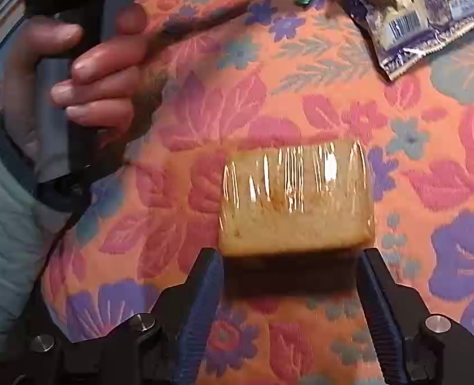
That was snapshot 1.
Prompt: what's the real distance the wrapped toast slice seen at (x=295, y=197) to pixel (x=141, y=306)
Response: 122 mm

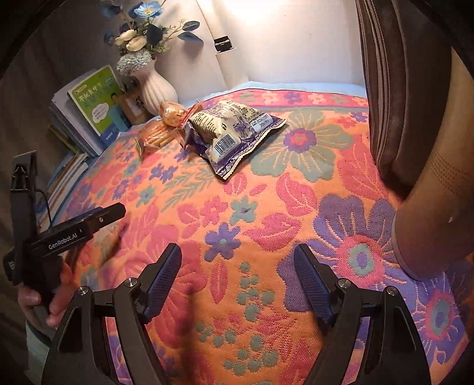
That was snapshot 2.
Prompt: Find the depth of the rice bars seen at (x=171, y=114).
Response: 270 mm

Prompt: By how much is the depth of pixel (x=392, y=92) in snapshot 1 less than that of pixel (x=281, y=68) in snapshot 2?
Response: 123 mm

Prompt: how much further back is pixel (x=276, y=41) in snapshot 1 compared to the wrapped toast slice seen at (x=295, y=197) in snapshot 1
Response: 96 mm

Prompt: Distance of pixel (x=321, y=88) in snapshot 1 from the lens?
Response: 217 mm

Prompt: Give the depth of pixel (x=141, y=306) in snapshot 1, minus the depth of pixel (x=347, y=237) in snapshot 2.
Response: 91 mm

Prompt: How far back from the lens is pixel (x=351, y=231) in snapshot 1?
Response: 136 mm

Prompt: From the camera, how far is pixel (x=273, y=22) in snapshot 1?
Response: 252 mm

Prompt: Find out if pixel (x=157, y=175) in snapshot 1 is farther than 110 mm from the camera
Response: Yes

